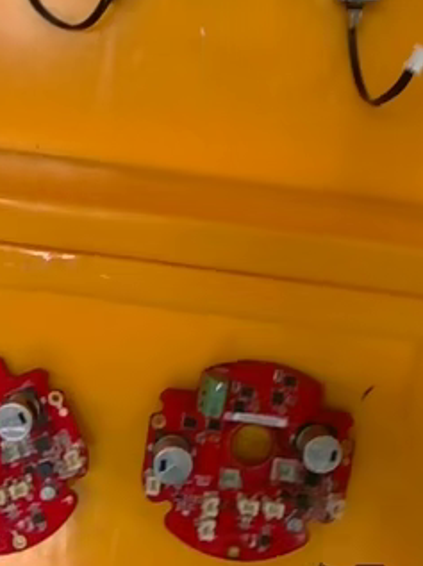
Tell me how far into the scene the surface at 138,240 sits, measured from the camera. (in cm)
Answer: 22.3 centimeters.
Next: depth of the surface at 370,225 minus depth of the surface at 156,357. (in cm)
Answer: -5.6 centimeters.
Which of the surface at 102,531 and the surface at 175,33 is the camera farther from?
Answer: The surface at 102,531.
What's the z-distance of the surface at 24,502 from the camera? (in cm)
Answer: 30.7 centimeters.
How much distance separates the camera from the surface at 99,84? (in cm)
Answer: 27.0 centimeters.
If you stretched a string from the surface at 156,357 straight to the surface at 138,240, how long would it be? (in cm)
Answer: 9.3 centimeters.
